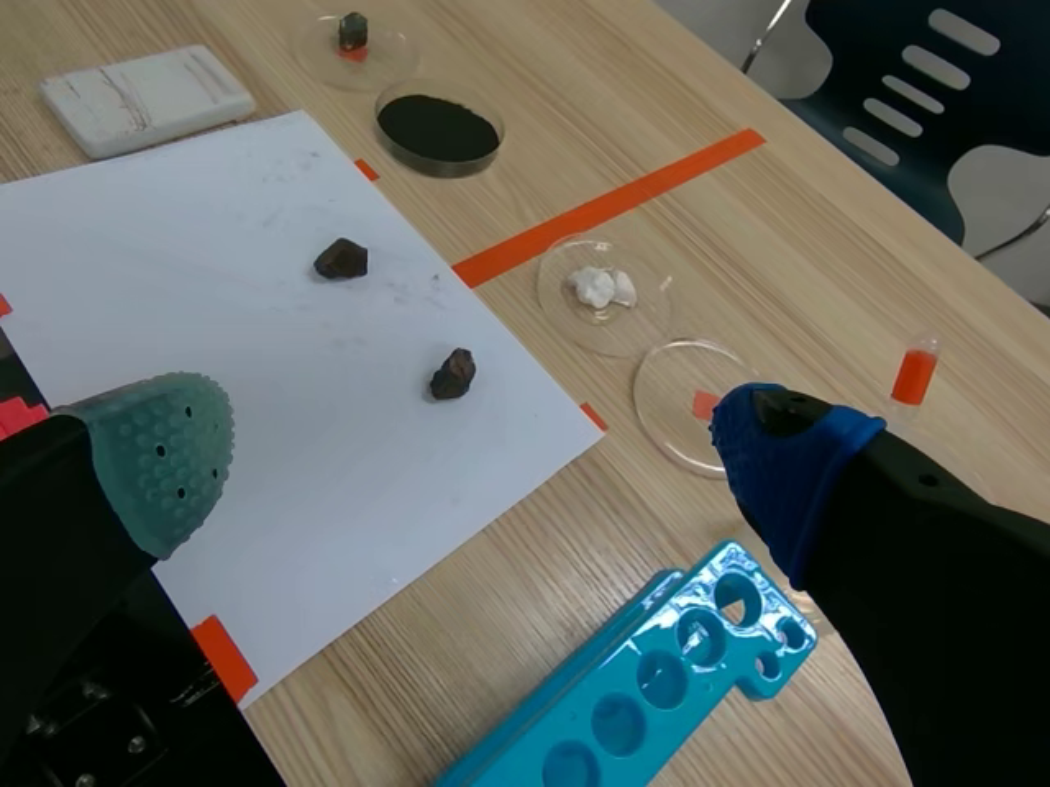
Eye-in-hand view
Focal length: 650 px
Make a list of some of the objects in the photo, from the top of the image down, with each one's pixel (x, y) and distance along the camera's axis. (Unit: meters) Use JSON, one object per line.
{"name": "dark brown rock", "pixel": [353, 30], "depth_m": 0.457}
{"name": "clear petri dish", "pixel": [391, 56], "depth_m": 0.478}
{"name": "black chair", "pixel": [911, 87], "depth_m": 1.058}
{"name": "clear petri dish", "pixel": [435, 128], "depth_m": 0.446}
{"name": "dish of black powder", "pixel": [433, 128], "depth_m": 0.445}
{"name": "dark brown rock", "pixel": [345, 258], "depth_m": 0.354}
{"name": "white rock", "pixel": [594, 287], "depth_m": 0.389}
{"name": "white rock", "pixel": [625, 292], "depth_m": 0.397}
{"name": "clear petri dish", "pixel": [614, 332], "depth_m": 0.392}
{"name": "dark brown rock", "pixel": [455, 376], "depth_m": 0.327}
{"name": "clear plastic vial", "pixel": [913, 381], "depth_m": 0.261}
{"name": "clear petri dish", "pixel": [678, 384], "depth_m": 0.384}
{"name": "white paper sheet", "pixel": [384, 415], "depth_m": 0.326}
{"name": "blue test tube rack", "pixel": [624, 702], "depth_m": 0.216}

